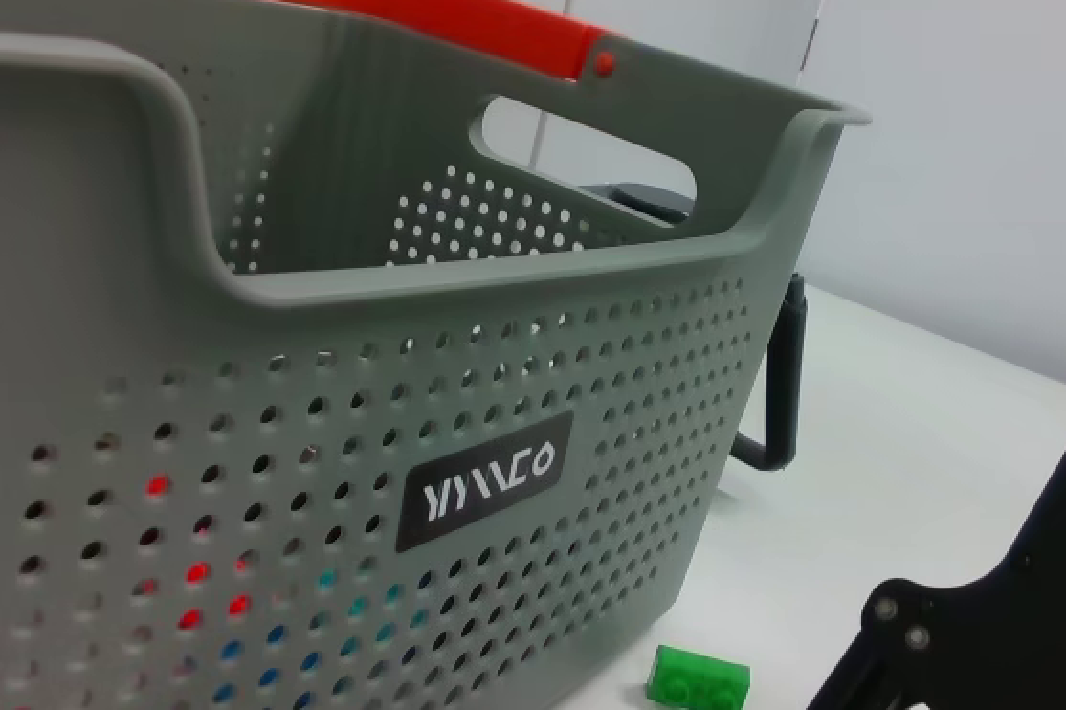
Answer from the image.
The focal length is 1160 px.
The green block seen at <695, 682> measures 0.7 in across.
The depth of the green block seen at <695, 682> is 15.0 in.
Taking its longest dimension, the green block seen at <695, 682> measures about 1.2 in.
